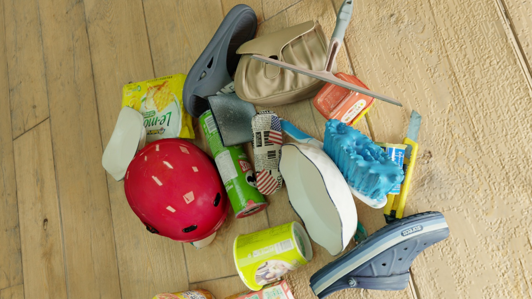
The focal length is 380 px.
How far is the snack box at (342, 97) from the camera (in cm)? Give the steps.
Edges: (325, 118), (362, 82)
Physical size parallel to the image plane ~ 9.3 cm
Apparent size = sqrt((362 - 325)**2 + (118 - 82)**2) = 52 px
Distance = focal length * physical size / apparent size = 380 * 9.3 / 52 = 68.0 cm
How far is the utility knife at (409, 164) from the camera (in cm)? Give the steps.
Edges: (417, 112), (390, 222)
Physical size parallel to the image plane ~ 19.4 cm
Apparent size = sqrt((417 - 390)**2 + (222 - 112)**2) = 113 px
Distance = focal length * physical size / apparent size = 380 * 19.4 / 113 = 65.2 cm
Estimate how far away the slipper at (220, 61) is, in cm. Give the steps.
Edges: (253, 10), (187, 112)
Physical size parallel to the image plane ~ 26.1 cm
Apparent size = sqrt((253 - 187)**2 + (112 - 10)**2) = 121 px
Distance = focal length * physical size / apparent size = 380 * 26.1 / 121 = 82.0 cm
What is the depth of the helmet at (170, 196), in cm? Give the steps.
Edges: (124, 190), (225, 190)
Physical size parallel to the image plane ~ 21.4 cm
Apparent size = 225 - 124 = 101 px
Distance = focal length * physical size / apparent size = 380 * 21.4 / 101 = 80.5 cm
